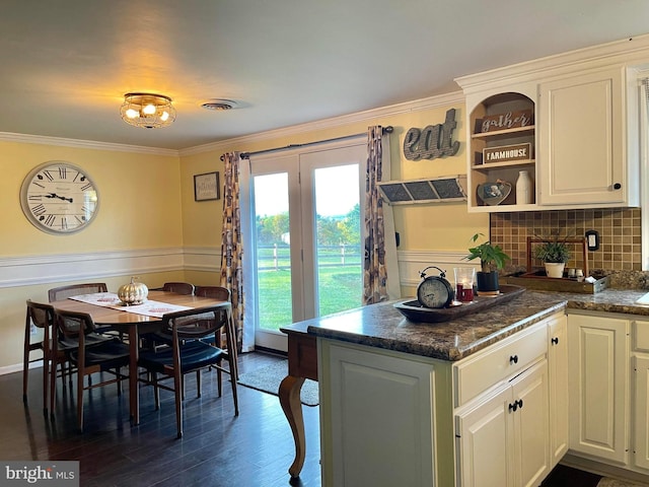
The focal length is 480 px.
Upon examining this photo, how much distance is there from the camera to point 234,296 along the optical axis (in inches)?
195

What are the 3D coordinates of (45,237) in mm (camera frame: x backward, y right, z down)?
(-4762, -2778, -55)

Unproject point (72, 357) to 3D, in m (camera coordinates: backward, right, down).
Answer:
(-3.41, -1.79, 0.81)

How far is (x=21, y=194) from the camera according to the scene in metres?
4.59

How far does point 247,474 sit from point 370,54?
7.83ft

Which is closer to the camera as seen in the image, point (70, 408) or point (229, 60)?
point (229, 60)

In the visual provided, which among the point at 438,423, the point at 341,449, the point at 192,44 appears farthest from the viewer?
the point at 192,44

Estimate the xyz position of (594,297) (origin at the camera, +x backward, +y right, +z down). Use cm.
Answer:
(-256, 144, 29)

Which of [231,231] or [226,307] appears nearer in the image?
[226,307]

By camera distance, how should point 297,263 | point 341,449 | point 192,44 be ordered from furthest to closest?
point 297,263, point 192,44, point 341,449

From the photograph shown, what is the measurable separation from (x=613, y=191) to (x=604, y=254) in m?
0.47

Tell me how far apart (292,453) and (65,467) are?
1291 mm

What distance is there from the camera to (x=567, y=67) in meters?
2.73

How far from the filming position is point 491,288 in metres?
2.53

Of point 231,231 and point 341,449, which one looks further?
point 231,231

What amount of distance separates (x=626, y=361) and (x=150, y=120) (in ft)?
10.5

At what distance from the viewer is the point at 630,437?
238cm

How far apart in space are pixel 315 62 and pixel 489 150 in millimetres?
1258

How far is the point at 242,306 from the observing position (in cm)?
500

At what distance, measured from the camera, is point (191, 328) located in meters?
3.40

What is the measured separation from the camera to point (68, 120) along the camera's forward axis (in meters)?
4.00

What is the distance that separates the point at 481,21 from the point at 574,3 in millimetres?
386

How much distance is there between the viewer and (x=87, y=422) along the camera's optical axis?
3324 mm
